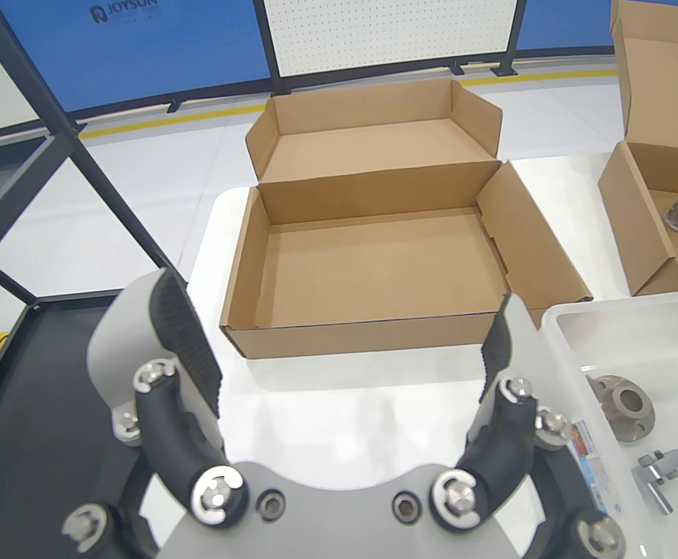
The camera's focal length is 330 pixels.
The point at (286, 122) is at a depth of 55.6cm.
Measured from the camera, the point at (134, 150) is 172.3cm away.
The image puts the point at (95, 326) at a depth of 59.9cm.
When the point at (324, 126) and the point at (658, 239) are compared by distance to the camera, the closer is the point at (658, 239).
In the real scene, the point at (655, 171) and the point at (134, 150) are separated by 210.7cm, point to point.
Taking depth into account, the point at (658, 239) and the point at (286, 122) are 52.7cm apart.
Relative to the camera, the point at (655, 171) sits at a depth of 43.0cm.
